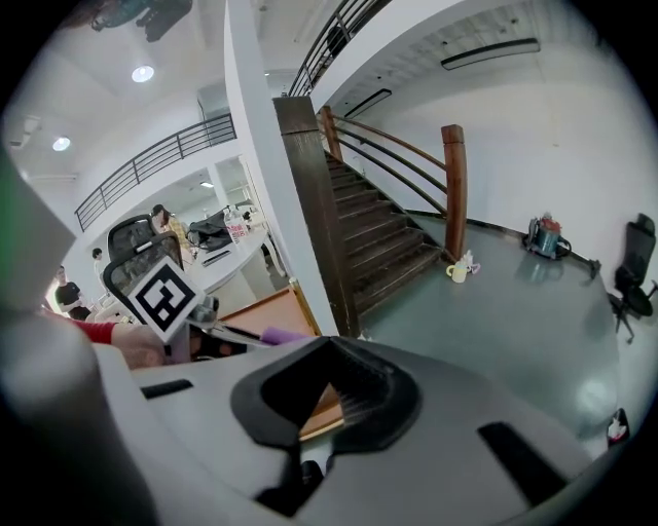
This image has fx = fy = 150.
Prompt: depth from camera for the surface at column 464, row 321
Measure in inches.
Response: 33.5 in.

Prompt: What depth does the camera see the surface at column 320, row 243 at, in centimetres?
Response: 62.2 cm.

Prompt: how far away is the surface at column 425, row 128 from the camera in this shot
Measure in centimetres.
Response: 179.9 cm.

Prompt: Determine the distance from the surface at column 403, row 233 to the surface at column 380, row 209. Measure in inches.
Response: 15.5 in.

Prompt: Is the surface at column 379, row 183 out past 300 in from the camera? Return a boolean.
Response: False

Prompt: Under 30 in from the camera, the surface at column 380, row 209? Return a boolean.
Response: False

